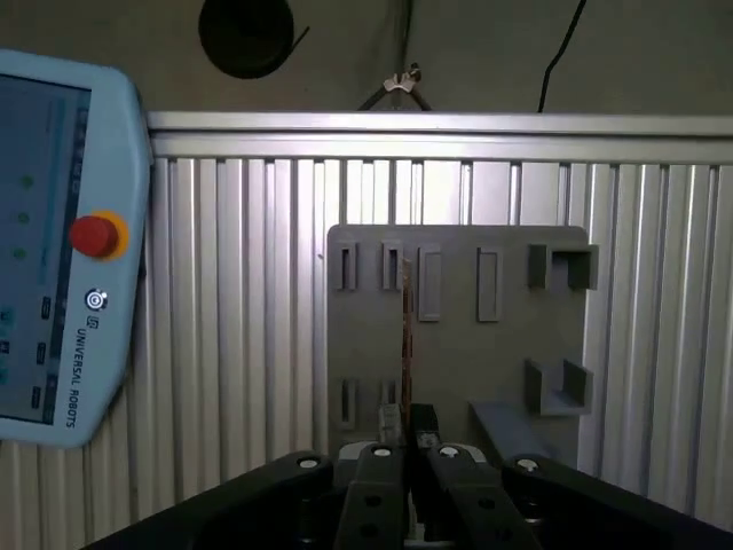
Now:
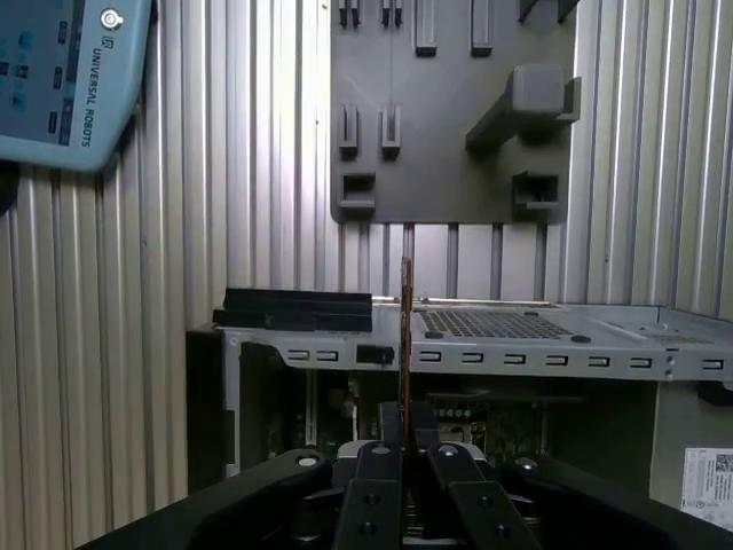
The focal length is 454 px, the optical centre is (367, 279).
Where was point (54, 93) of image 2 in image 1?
[37, 368]
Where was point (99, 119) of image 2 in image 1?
[84, 399]
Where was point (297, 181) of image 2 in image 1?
[293, 441]
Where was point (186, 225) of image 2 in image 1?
[178, 480]
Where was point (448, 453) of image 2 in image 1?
on the gripper
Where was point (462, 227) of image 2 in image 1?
hidden
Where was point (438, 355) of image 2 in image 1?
out of view
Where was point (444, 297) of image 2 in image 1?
out of view
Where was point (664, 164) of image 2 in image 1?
[677, 424]
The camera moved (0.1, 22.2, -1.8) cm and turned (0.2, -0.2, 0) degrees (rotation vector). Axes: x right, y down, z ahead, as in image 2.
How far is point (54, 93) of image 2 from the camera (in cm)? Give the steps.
Match in image 1: (37, 368)
Lens distortion: small
Without the rotation = (37, 368) rotated by (-0.2, 0.2, 0) degrees = (39, 369)
Disparity in y = 369 - 93 = 276 px
Pixels from centre = 369 - 279 = 90 px
Depth = (focal length · move down - pixels from centre · move ahead) / disparity = (454 · 22.2 - 90 · (-1.8)) / 276 = (10078.8 - (-162)) / 276 = 10240.8 / 276 = 37.1 cm
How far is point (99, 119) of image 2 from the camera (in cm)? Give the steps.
Match in image 1: (84, 399)
Lens distortion: small
Without the rotation = (84, 399) rotated by (-0.2, 0.2, 0) degrees = (86, 400)
Disparity in y = 400 - 119 = 281 px
Pixels from centre = 400 - 279 = 121 px
Depth = (focal length · move down - pixels from centre · move ahead) / disparity = (454 · 22.2 - 121 · (-1.8)) / 281 = (10078.8 - (-217.8)) / 281 = 10296.6 / 281 = 36.6 cm
